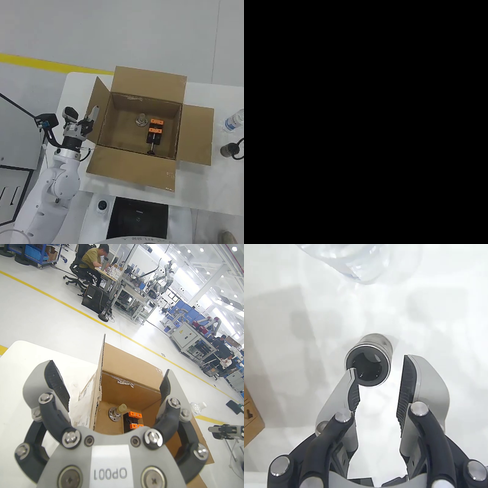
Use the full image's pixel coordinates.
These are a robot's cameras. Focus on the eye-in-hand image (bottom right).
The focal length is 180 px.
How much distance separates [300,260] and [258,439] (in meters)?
0.34

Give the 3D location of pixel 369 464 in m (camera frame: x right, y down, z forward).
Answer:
(0.006, 0.191, 0.348)

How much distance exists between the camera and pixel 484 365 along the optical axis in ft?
0.80

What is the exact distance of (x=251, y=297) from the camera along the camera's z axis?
0.27m

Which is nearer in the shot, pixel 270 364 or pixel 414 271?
pixel 414 271

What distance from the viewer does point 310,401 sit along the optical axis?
0.32 meters

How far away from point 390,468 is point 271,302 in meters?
0.36

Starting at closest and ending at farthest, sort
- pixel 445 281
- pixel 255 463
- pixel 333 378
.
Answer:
pixel 445 281
pixel 333 378
pixel 255 463

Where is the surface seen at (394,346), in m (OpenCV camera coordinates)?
(0.042, -0.025, 0.260)

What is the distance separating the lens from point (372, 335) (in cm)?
25.3

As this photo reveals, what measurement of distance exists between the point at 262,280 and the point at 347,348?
158 mm

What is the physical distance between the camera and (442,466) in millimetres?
63

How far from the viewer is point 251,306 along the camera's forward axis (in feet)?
0.92

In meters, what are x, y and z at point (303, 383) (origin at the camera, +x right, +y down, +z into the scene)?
(-0.106, 0.033, 0.311)

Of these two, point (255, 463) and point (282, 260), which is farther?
point (255, 463)

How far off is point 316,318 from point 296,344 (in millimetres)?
55

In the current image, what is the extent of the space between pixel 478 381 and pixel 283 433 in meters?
0.36

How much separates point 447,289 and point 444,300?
0.02 m

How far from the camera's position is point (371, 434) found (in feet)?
1.06

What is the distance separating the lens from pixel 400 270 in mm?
225

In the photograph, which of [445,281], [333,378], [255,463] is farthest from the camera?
[255,463]

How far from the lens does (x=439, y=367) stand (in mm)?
258

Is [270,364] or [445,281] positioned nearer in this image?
[445,281]
